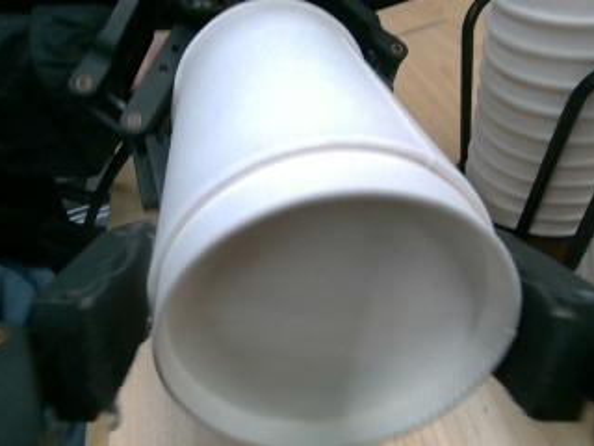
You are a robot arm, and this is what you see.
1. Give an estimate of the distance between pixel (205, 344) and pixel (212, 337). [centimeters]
0.2 cm
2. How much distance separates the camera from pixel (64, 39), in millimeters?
241 mm
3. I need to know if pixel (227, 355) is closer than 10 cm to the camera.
yes
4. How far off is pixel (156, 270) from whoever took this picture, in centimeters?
6.5 cm
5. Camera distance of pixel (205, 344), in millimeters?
73 mm
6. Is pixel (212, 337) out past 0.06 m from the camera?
yes
